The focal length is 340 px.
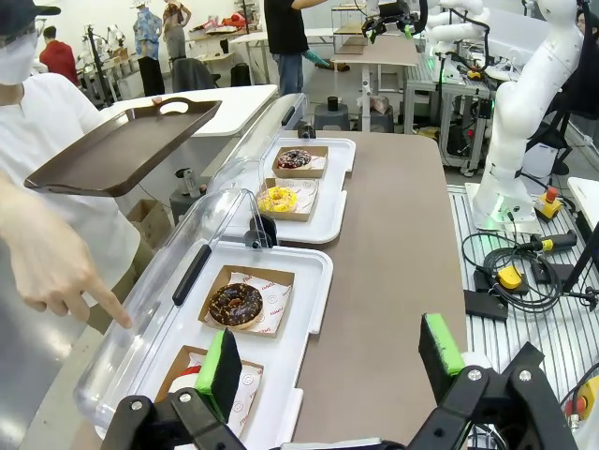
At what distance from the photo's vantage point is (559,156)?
88.39 inches

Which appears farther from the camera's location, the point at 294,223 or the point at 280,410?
the point at 294,223

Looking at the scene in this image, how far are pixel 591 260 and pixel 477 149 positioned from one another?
5.713ft

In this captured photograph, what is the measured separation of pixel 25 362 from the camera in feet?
4.617

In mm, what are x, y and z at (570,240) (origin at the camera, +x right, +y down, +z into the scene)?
(797, 32, 767)

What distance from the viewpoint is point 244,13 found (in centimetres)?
358.2

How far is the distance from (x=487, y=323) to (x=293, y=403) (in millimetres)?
494

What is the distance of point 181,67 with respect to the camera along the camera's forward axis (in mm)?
3243

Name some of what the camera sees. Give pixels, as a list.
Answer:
- red donut (191, 375)

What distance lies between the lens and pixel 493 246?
33.31 inches

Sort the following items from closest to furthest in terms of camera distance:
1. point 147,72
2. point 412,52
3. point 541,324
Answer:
1. point 541,324
2. point 412,52
3. point 147,72

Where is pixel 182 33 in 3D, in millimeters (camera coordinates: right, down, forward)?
(-1578, -2674, 3910)

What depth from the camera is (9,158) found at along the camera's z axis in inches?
17.61

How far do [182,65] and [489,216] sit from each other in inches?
134.04

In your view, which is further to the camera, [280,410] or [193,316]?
[193,316]

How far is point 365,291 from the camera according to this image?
0.603 meters

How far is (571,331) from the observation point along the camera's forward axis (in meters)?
0.606

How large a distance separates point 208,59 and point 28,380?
364.2cm
